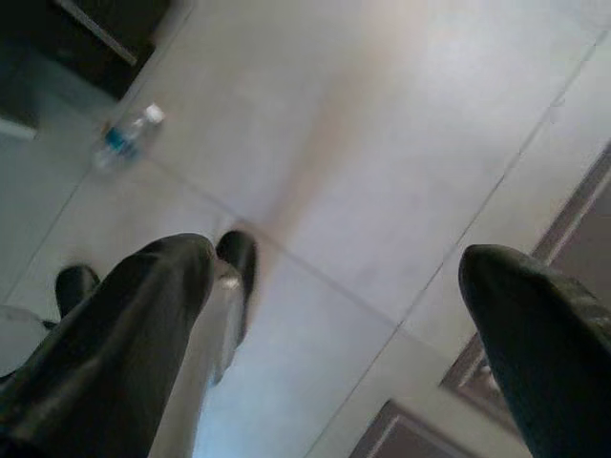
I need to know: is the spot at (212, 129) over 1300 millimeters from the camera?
No.
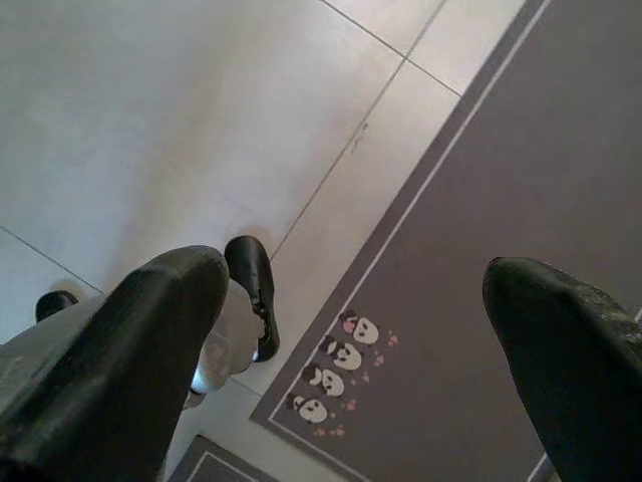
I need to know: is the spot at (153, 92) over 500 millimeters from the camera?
Yes.
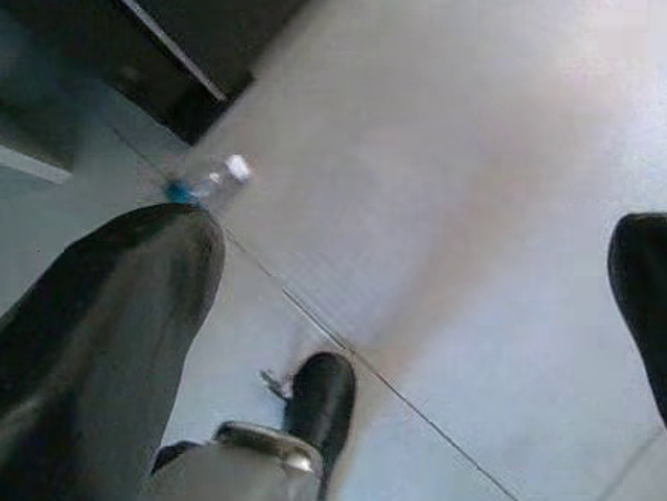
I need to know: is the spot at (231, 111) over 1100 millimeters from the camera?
No.
